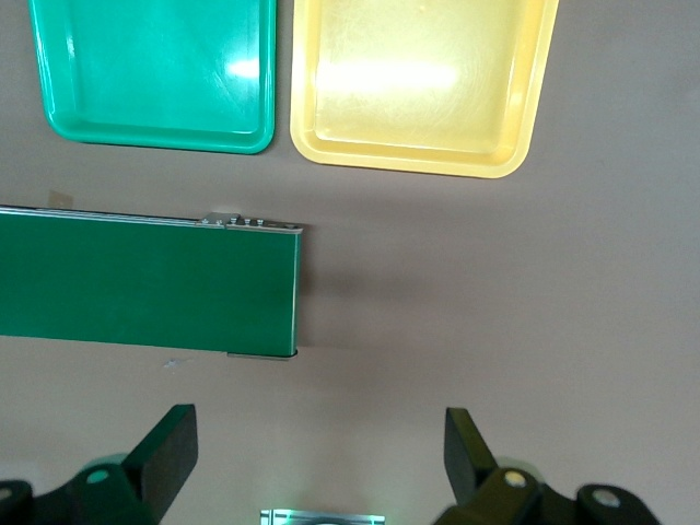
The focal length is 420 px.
Operator: How far apart are the surface at (277, 423) and the green tray at (154, 66) in real space, point to point?
Options: 489 millimeters | 704 millimeters | 340 millimeters
Robot: 489 millimeters
Operator: camera to the green tray at (154, 66) distance pls
Options: 468 millimeters | 1475 millimeters | 831 millimeters
Robot: 468 millimeters
Operator: What is the Euclidean distance between the surface at (230, 176) and the yellow tray at (421, 77)?
Options: 148 millimeters | 417 millimeters | 249 millimeters | 701 millimeters
Robot: 249 millimeters
Operator: Can you measure the surface at (377, 499) to the surface at (479, 143)?
Options: 545 millimeters | 908 millimeters | 196 millimeters | 327 millimeters
Robot: 545 millimeters
Operator: If I'm looking through this camera, how far away is the yellow tray at (421, 77)?
Options: 468 millimeters | 281 millimeters
Robot: 468 millimeters
Operator: Is the surface at (377, 499) located more distant from the camera compared to the surface at (479, 143)?
Options: Yes | No
Robot: Yes
Operator: From the camera, how far is the surface at (587, 129)?
Options: 795 millimeters | 483 millimeters | 1307 millimeters
Robot: 483 millimeters
Operator: For this image, is the surface at (230, 176) less than 400 millimeters away from the camera?
Options: Yes | No
Robot: No
